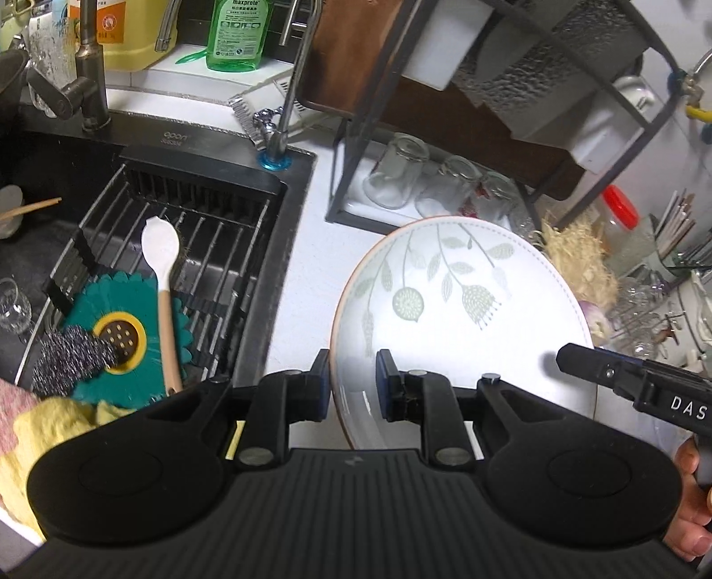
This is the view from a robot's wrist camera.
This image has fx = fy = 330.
the depth at the teal flower-shaped mat at (132, 351)? Answer: 30.5 centimetres
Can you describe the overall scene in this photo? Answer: This is a kitchen counter with a dark sink on the left, where a black drying rack holds a spoon with a white head and a teal flower-shaped mat. A white plate with a leaf and flower print is in front of the gripper, and a dark metal rack with glasses and cutting boards stands behind it. Bottles, a red-lidded jar and other kitchen items are crowded around the edges.
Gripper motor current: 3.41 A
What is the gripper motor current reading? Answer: The gripper motor current is 3.41 A.
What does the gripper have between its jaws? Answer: It appears to be holding a white plate by its edge.
